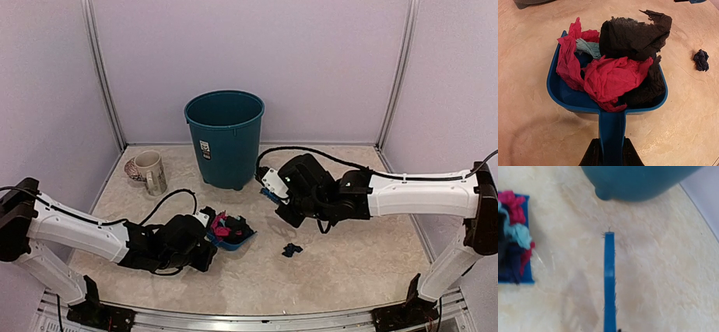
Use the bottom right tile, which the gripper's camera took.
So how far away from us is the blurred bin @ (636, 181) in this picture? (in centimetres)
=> 25.3
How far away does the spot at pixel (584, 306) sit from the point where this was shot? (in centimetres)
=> 25.0
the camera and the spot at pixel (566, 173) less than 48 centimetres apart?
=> Yes
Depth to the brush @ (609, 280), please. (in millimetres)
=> 121
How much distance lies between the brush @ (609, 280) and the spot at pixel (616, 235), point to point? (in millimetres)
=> 199
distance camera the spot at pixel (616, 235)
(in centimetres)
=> 31.3
